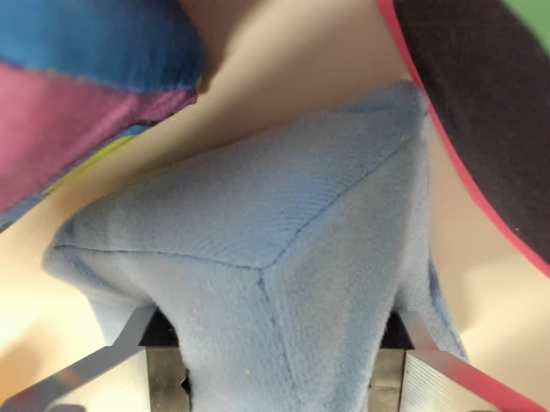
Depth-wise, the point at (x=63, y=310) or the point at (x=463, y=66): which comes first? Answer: point at (x=463, y=66)
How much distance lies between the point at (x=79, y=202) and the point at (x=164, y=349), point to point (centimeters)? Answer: 4.6
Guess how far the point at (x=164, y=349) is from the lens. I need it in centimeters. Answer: 11.2
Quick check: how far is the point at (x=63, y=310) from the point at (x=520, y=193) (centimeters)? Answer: 12.5
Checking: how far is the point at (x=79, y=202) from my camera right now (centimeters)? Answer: 12.1
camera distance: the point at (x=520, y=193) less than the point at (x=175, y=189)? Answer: yep
